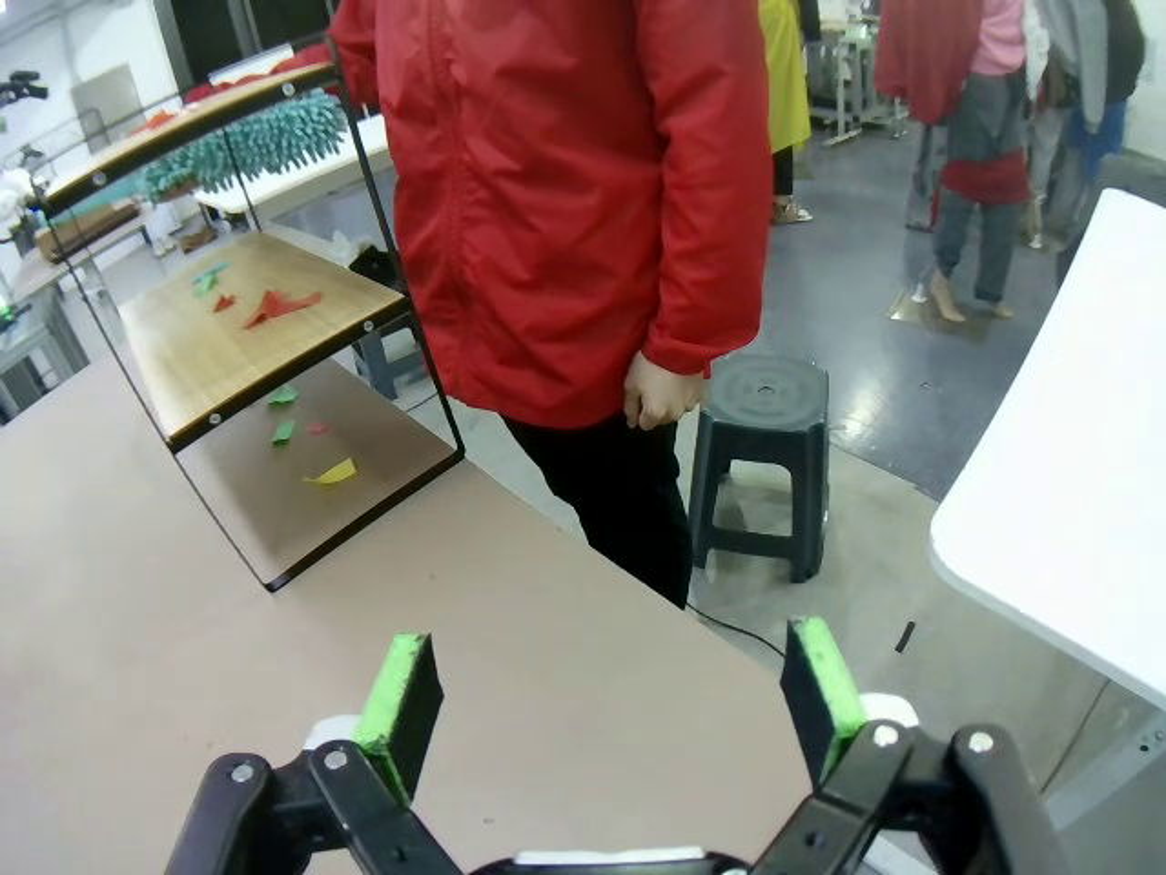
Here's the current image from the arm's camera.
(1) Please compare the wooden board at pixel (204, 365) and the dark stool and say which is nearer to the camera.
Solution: wooden board
